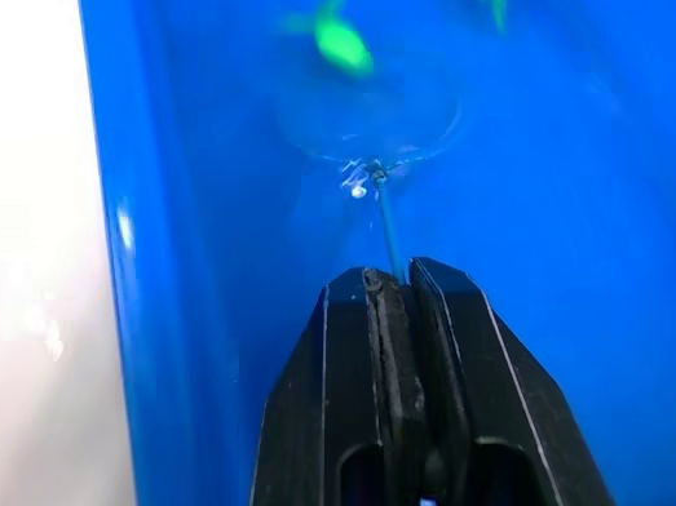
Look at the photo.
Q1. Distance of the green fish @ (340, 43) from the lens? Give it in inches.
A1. Its depth is about 6.5 inches.

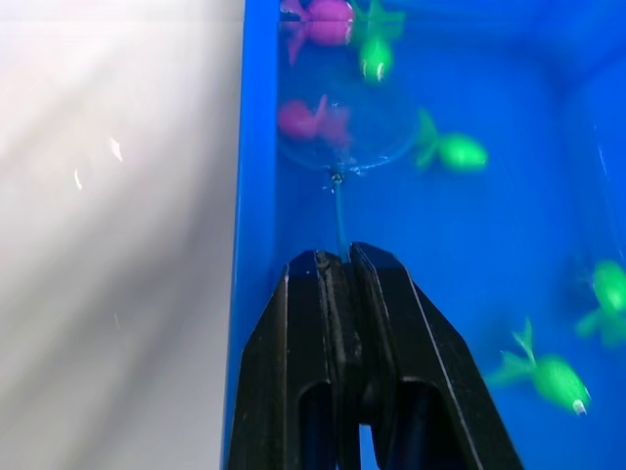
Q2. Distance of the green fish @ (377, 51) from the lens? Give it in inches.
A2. Its depth is about 7.2 inches.

